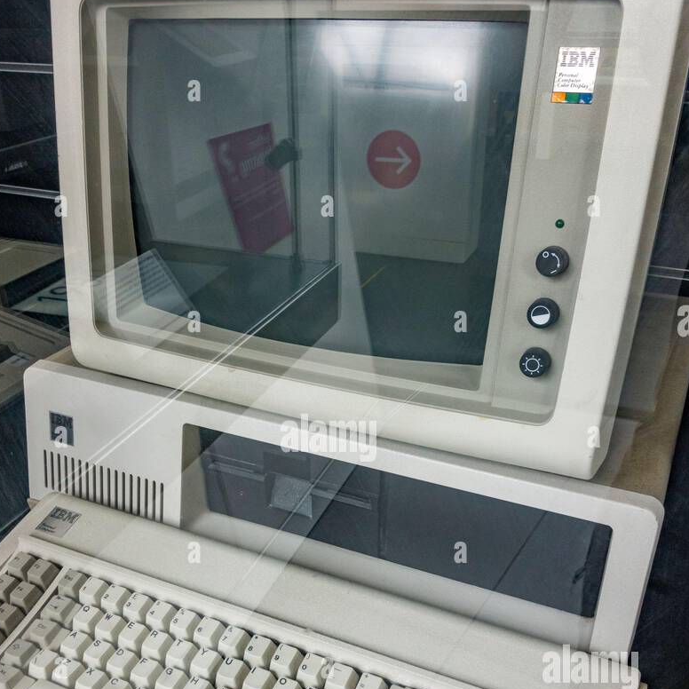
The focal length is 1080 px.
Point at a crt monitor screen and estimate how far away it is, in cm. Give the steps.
Position in the image: (324, 176)
Edges: (128, 150), (502, 201)
Apparent span = √((502 - 128)² + (201 - 150)²) = 377 px
Physical span ≈ 23.4 cm
Distance = focal length × physical span / apparent span = 1080 × 23.4 / 377 = 67.0 cm
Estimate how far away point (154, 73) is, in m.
0.699
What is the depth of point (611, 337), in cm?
59.7
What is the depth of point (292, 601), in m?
0.716
